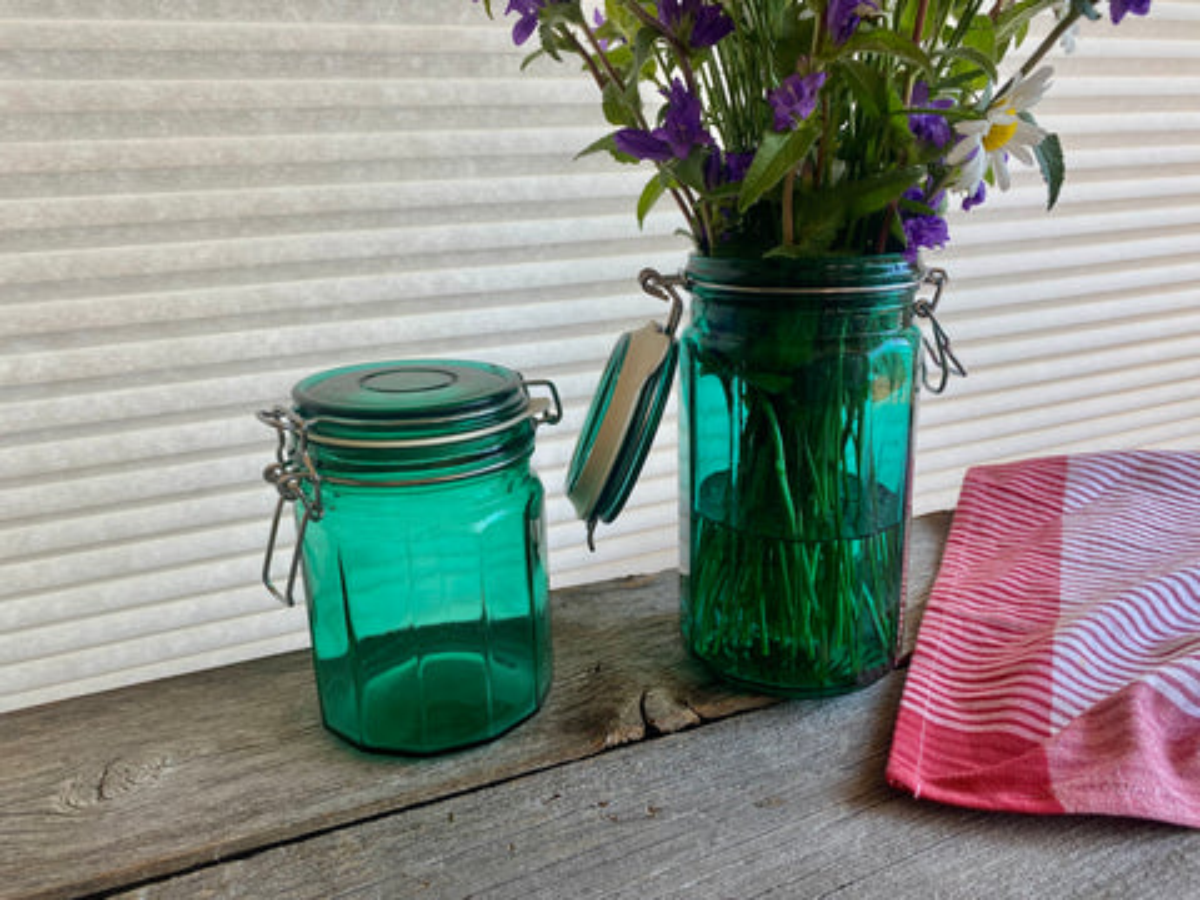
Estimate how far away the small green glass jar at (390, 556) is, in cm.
53.6
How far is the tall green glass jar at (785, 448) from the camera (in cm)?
53.8
